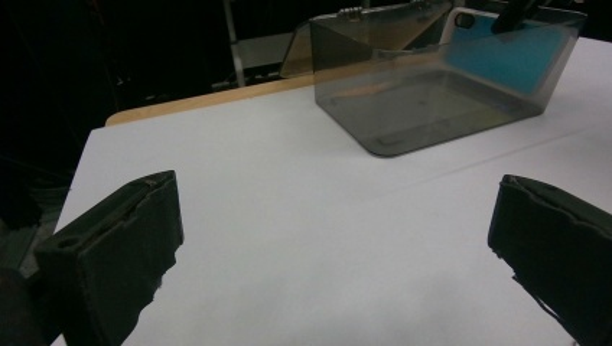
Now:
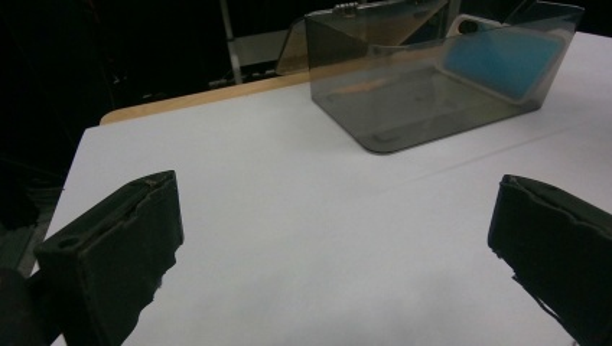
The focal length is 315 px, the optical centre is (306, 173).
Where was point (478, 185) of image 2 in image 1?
[481, 188]
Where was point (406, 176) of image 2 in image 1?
[409, 179]
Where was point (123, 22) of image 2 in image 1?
[128, 24]
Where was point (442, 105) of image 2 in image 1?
[445, 109]
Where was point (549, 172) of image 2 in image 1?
[552, 176]
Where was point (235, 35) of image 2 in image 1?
[239, 37]
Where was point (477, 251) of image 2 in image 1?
[480, 253]
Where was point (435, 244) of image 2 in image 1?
[438, 247]
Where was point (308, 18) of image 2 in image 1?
[312, 22]
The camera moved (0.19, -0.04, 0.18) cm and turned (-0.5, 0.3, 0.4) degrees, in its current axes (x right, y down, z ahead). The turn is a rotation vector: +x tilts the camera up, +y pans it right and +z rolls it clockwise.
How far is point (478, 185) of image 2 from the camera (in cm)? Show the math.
Match in image 1: (481, 188)
Lens distortion: small
Corrected for the turn = (481, 188) rotated by (0.5, -0.3, -0.4) degrees = (479, 184)
Shift in x = 479 - 478 = 1 px, too small to triangulate
Depth ≈ 25.3 cm
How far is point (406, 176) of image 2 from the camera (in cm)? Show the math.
Match in image 1: (409, 179)
Lens distortion: small
Corrected for the turn = (409, 179) rotated by (0.5, -0.3, -0.4) degrees = (407, 176)
Shift in x = 407 - 406 = 1 px, too small to triangulate
Depth ≈ 26.8 cm
